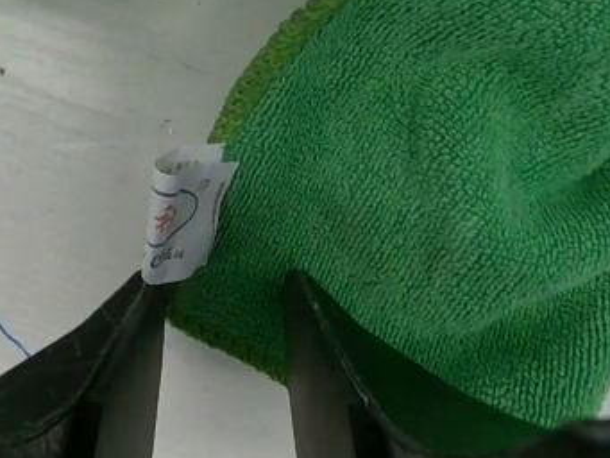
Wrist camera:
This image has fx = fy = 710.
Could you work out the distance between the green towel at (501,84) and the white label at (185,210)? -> 5.8 centimetres
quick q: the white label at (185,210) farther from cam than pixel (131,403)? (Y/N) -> Y
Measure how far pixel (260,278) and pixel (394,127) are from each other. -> 4.2 centimetres
